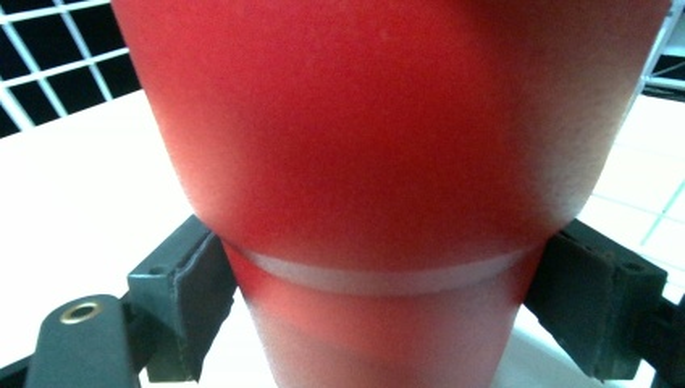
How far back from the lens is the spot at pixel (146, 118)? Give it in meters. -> 0.326 m
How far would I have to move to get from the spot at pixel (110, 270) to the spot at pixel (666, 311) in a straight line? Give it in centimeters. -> 21.8 cm
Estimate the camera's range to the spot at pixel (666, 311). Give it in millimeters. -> 64 mm
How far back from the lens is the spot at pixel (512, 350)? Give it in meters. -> 0.133 m
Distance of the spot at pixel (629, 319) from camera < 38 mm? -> no
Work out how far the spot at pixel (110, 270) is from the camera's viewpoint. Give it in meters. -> 0.183 m
